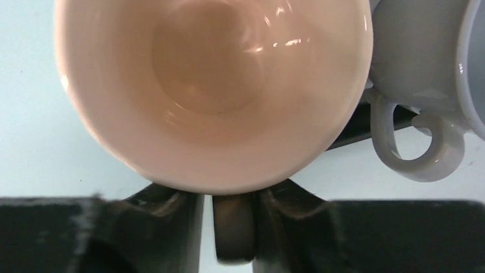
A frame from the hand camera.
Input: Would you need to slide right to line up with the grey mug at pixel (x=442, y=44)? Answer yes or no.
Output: Yes.
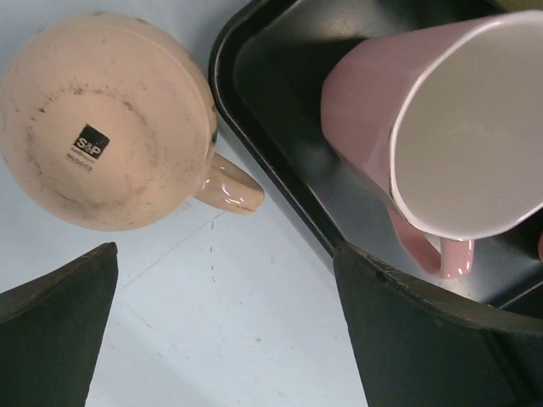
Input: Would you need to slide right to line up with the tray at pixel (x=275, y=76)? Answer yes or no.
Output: Yes.
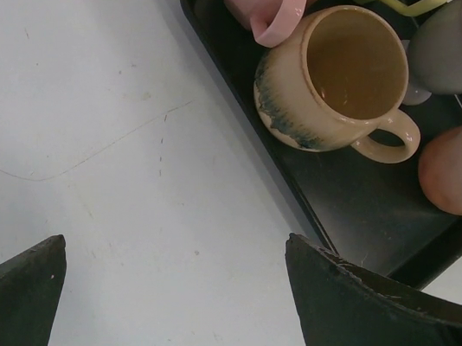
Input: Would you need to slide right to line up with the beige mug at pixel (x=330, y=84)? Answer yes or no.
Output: Yes.
